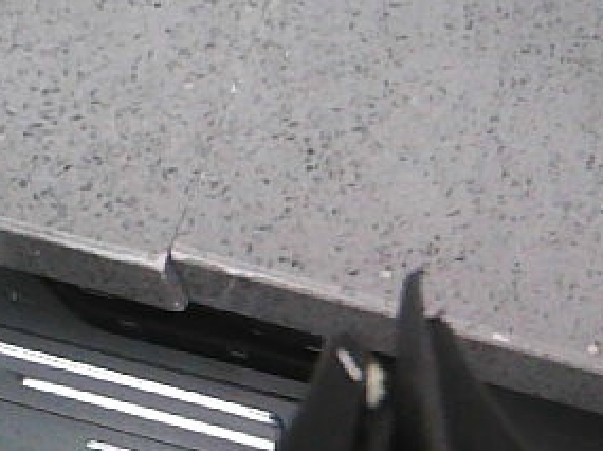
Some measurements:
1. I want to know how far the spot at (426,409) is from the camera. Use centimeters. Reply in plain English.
Looking through the camera, the spot at (426,409) is about 9.4 centimeters away.
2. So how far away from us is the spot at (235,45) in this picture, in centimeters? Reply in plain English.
Looking through the camera, the spot at (235,45) is about 32.9 centimeters away.
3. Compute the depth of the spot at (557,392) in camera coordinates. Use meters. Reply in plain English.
From the lens, the spot at (557,392) is about 0.301 meters away.
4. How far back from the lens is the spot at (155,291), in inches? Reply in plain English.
The distance from the camera to the spot at (155,291) is 12.5 inches.
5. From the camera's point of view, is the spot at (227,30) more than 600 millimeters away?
no
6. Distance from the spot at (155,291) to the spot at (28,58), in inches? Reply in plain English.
The vector from the spot at (28,58) to the spot at (155,291) has a length of 3.3 inches.
